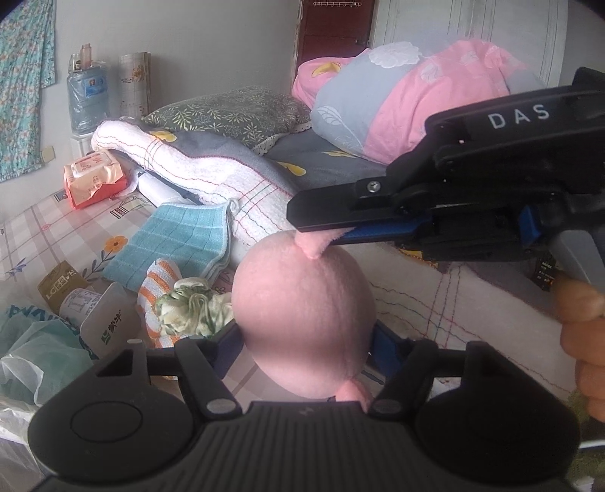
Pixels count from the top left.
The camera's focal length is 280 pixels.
Q: what depth is point [182, 44] at
A: The range from the camera to point [182, 44] is 141.2 cm.
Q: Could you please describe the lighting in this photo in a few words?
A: Soft, fairly bright indoor daylight
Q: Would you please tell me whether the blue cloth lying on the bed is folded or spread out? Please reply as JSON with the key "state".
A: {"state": "folded"}
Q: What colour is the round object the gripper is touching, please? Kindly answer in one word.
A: Pink
Q: What is the depth value of the folded blue towel near [178, 242]?
A: The scene depth at the folded blue towel near [178, 242] is 31.2 cm.
